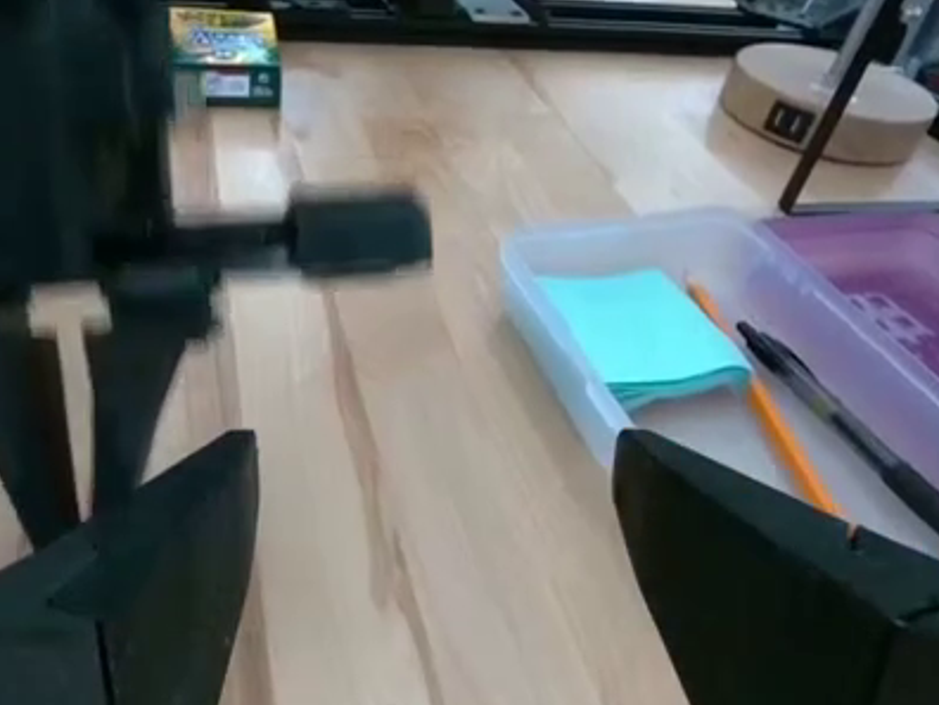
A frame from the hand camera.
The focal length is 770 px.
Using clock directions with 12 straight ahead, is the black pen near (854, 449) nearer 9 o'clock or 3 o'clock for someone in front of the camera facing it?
9 o'clock
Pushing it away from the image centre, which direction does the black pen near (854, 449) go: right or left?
right
